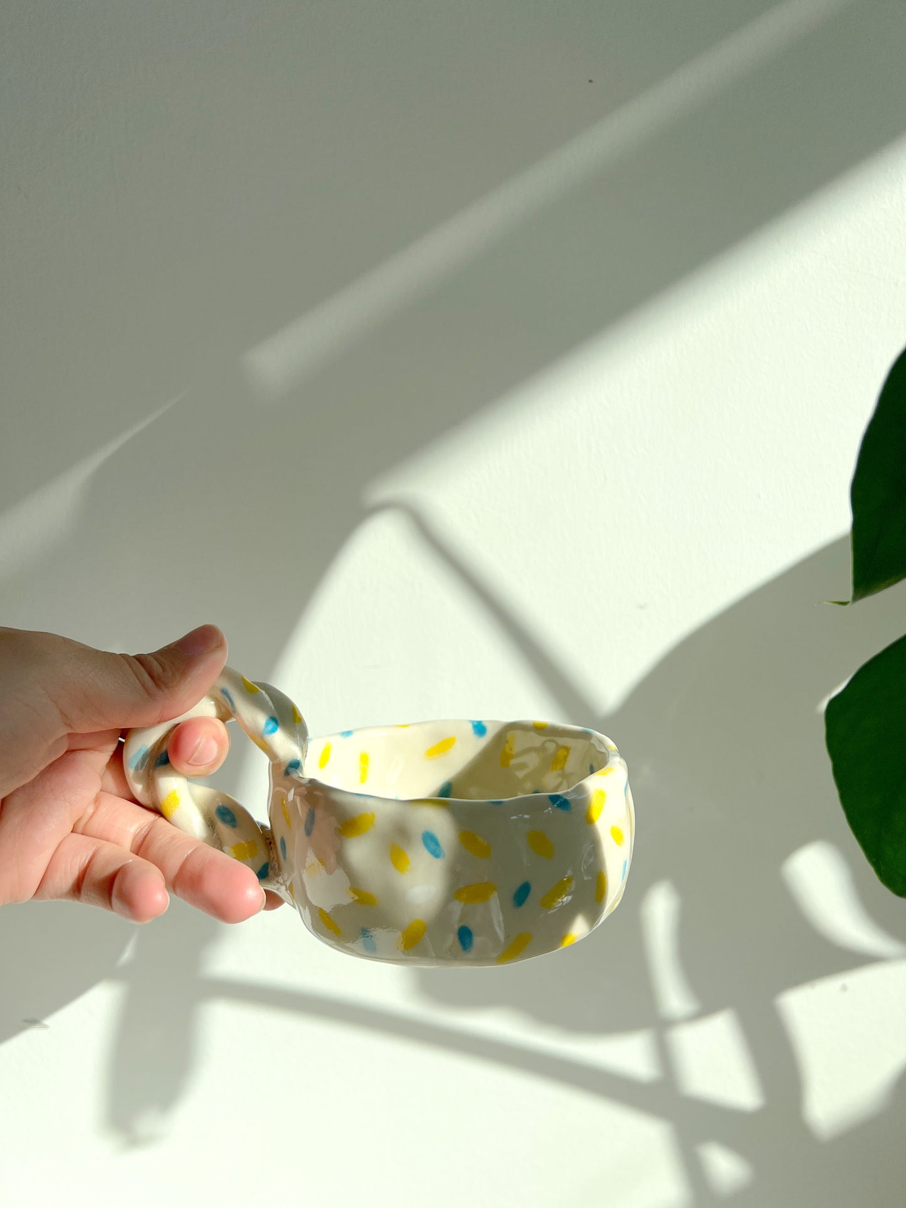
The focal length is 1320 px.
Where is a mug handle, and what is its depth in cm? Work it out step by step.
Position in the image: (213, 802)
Edge pixels: (200, 839), (247, 679)
Size in pixels = sqrt((247 - 200)**2 + (839 - 679)**2) = 167 px
Real size ~ 5.0 cm
Depth = focal length * real size / size in pixels = 1320 * 5.0 / 167 = 39.5 cm
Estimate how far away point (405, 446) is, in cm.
55.9
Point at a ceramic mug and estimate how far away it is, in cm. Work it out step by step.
Position in the image: (413, 827)
Edge pixels: (127, 776), (627, 866)
Size in pixels = sqrt((627 - 127)**2 + (866 - 776)**2) = 508 px
Real size ~ 14.3 cm
Depth = focal length * real size / size in pixels = 1320 * 14.3 / 508 = 37.2 cm
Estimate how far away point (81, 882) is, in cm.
44.3
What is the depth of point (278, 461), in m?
0.553
